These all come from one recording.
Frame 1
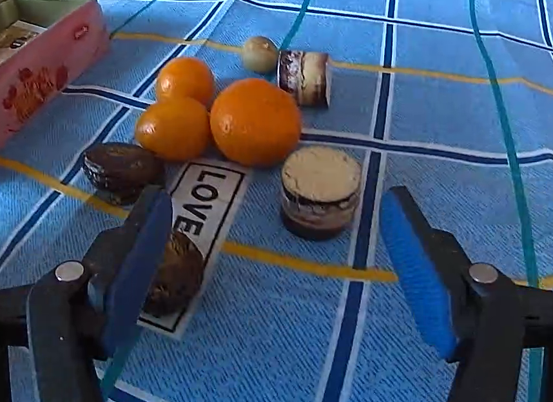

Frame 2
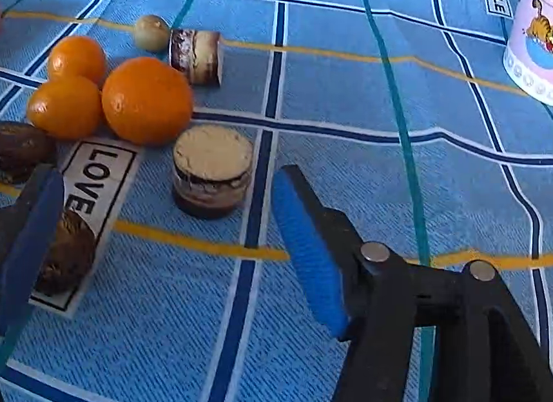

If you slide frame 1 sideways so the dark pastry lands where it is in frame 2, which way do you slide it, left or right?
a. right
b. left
b
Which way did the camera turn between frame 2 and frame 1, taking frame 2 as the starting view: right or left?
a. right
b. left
b
